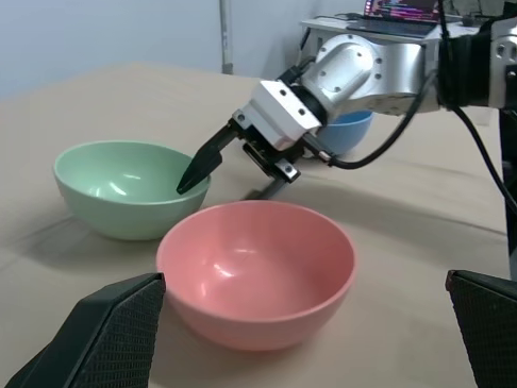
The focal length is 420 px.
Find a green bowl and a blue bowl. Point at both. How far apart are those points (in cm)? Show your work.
Green bowl: pixel (117, 184), depth ≈ 40.6 cm
Blue bowl: pixel (347, 131), depth ≈ 47.4 cm
Offset across the image ≈ 24.6 cm
Depth offset = 47.4 - 40.6 = 6.8 cm
Distance = sqrt(offset across the image^2 + depth offset^2) = sqrt(24.6^2 + 6.8^2) = 25.5 cm
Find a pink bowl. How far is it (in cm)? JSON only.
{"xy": [260, 271], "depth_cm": 33.0}
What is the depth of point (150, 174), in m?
0.409
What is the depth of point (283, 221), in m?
0.332
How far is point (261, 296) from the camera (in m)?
0.310
